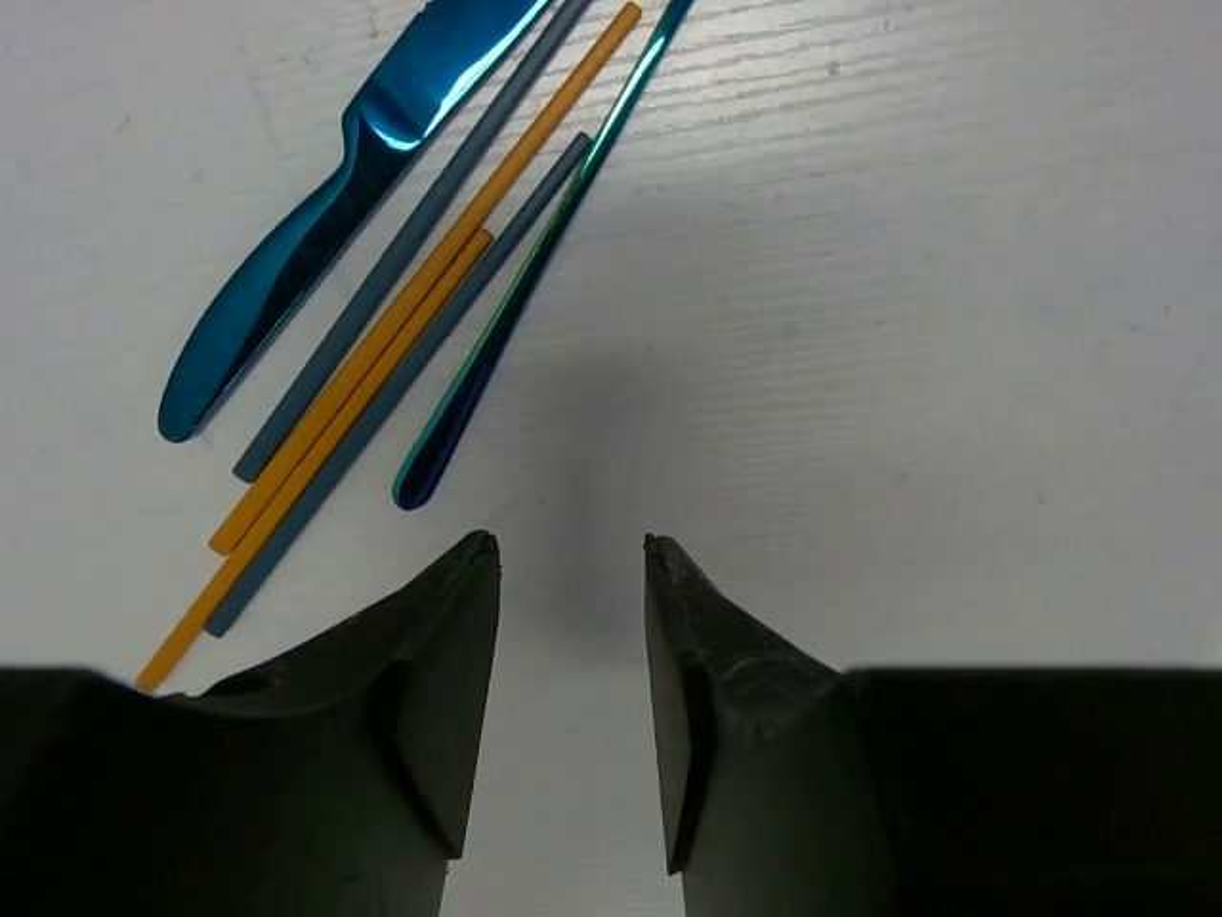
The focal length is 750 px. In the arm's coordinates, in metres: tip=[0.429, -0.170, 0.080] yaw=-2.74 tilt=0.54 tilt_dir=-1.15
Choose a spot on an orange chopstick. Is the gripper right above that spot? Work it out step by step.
Orange chopstick: at (371, 348)
Spot straight below the gripper: (583, 442)
Gap right in the image: about -0.058 m
Gap up in the image: about 0.028 m
Image right, in the arm's axes = (cos(yaw), sin(yaw)) = (cos(-2.74), sin(-2.74)) = (-0.920, -0.391)
Image up, in the arm's axes = (-sin(yaw), cos(yaw)) = (0.391, -0.920)
Move = gap right * image right + gap up * image up = -0.058 * (-0.920, -0.391) + 0.028 * (0.391, -0.920) = (0.064, -0.003) m
New position = tip + move = (0.429, -0.170) + (0.064, -0.003) = (0.493, -0.173) m
Length of the move = sqrt(0.064^2 + (-0.003)^2) = 0.064 m
Lined up (within 0.02 m)? 0.064 >= 0.02, so no
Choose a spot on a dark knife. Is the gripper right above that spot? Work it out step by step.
Dark knife: at (451, 46)
Spot straight below the gripper: (583, 442)
Gap right in the image: about -0.031 m
Gap up in the image: about 0.101 m
Image right, in the arm's axes = (cos(yaw), sin(yaw)) = (cos(-2.74), sin(-2.74)) = (-0.920, -0.391)
Image up, in the arm's axes = (-sin(yaw), cos(yaw)) = (0.391, -0.920)
Move = gap right * image right + gap up * image up = -0.031 * (-0.920, -0.391) + 0.101 * (0.391, -0.920) = (0.068, -0.081) m
New position = tip + move = (0.429, -0.170) + (0.068, -0.081) = (0.497, -0.251) m
Length of the move = sqrt(0.068^2 + (-0.081)^2) = 0.106 m
Lined up (within 0.02 m)? 0.106 >= 0.02, so no
